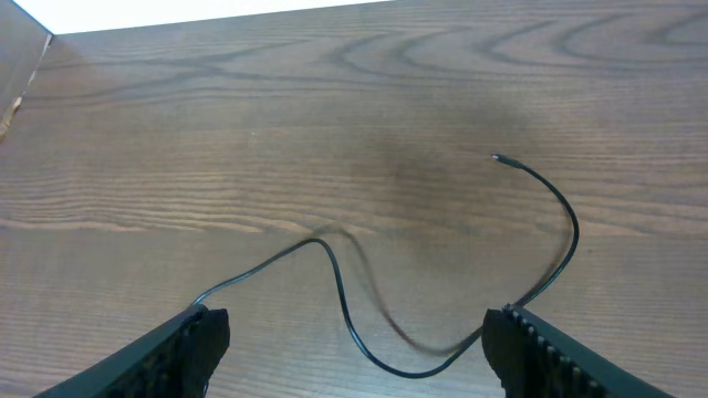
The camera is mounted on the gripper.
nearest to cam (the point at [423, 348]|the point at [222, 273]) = the point at [423, 348]
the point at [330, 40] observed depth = 0.51 m
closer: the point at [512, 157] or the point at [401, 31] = the point at [512, 157]
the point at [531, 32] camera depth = 0.46 m
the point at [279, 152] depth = 0.46 m
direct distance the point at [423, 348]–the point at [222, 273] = 0.23 m
